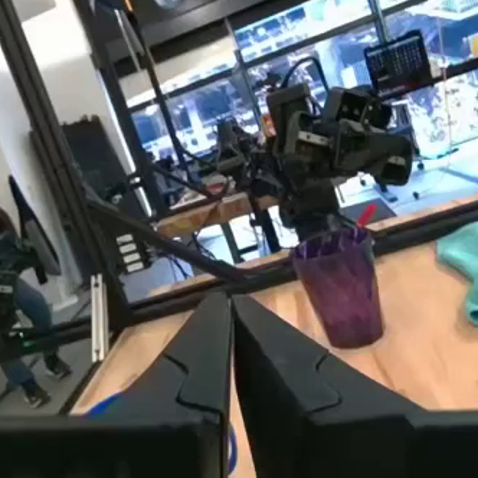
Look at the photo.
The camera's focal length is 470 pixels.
the purple tumbler from gripper fingertips ... 394 millimeters
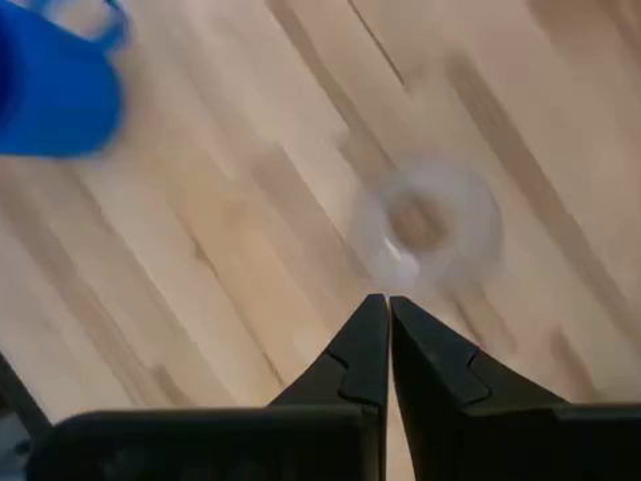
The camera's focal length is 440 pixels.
the bright blue handled mug from gripper fingertips ... 224 millimeters
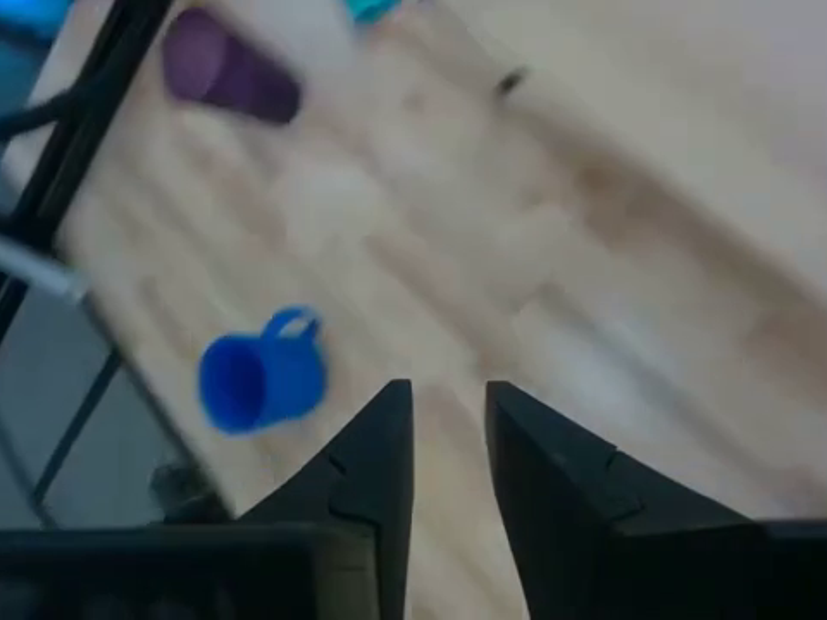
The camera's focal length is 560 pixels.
the bright blue handled mug from gripper fingertips ... 392 millimeters
